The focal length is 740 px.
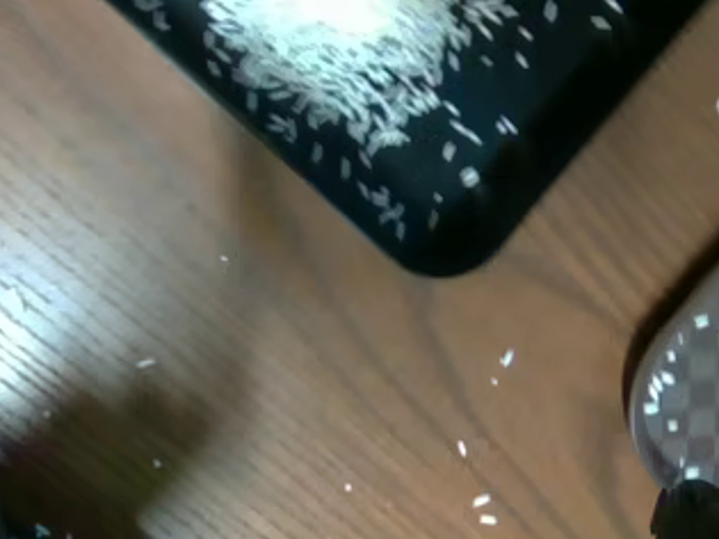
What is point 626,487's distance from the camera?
1.042ft

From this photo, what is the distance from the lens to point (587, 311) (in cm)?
30.2

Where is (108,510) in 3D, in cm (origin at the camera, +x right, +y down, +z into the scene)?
(-9.2, 8.8, 26.8)

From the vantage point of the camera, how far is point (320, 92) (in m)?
0.26

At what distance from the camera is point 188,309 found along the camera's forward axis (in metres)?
0.27

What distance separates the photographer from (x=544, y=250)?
0.967ft

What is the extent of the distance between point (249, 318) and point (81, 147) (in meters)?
0.08

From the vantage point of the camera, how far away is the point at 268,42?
25.7 cm

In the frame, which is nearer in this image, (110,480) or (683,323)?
(110,480)

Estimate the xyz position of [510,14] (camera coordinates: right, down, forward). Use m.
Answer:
(0.056, -0.094, 0.277)

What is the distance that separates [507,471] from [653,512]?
71mm

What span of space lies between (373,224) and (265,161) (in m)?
0.05

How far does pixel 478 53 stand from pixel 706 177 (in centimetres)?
11.1

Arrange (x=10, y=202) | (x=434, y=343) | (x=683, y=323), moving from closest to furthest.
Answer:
(x=10, y=202), (x=434, y=343), (x=683, y=323)

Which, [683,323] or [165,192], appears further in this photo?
[683,323]

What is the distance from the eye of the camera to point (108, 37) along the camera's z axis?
246 millimetres

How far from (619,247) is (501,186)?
58mm

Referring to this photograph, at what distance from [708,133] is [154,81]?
0.22 meters

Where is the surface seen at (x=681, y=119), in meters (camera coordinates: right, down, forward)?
(0.129, -0.060, 0.302)

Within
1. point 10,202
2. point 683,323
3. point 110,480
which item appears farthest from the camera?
point 683,323

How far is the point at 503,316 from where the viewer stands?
0.966ft

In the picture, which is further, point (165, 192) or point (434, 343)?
point (434, 343)

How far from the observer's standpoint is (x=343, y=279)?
27.7 centimetres
